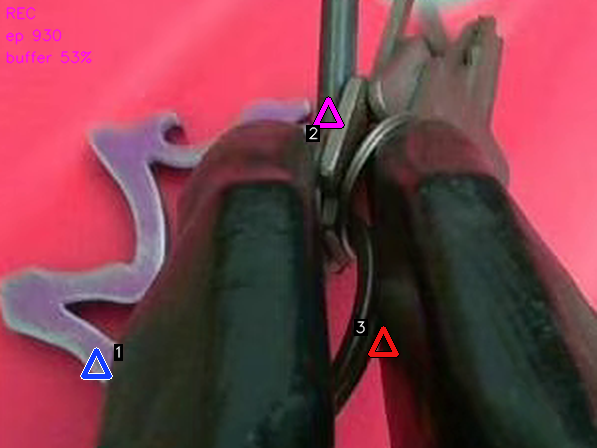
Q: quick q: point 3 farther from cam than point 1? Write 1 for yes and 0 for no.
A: 0
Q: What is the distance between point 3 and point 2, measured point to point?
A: 54 mm
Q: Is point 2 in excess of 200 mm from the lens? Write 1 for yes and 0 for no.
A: 0
